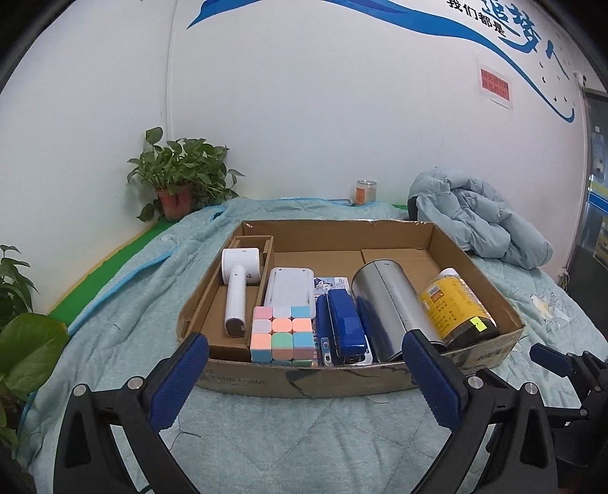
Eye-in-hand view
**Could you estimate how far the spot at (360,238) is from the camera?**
579 mm.

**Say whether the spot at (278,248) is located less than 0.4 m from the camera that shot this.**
No.

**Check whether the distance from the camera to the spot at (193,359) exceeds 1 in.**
Yes.

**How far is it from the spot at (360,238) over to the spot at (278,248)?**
They're about 210 mm apart.

